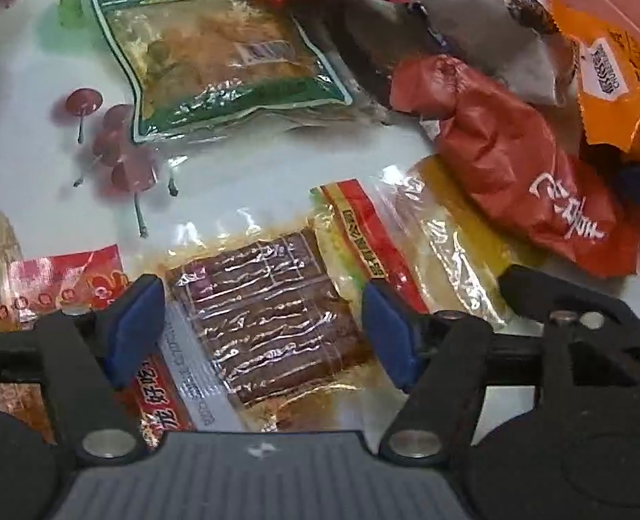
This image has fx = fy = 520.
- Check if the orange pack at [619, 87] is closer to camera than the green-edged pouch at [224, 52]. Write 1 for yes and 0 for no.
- 1
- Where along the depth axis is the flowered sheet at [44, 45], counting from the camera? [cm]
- The camera is 22.9 cm from the flowered sheet at [44, 45].
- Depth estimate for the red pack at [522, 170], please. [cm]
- I'd estimate 19.2 cm.
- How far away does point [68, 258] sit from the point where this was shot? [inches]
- It's roughly 6.7 in from the lens.
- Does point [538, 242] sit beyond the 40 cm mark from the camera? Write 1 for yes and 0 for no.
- 0
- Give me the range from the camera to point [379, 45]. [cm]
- Depth: 24.7 cm.
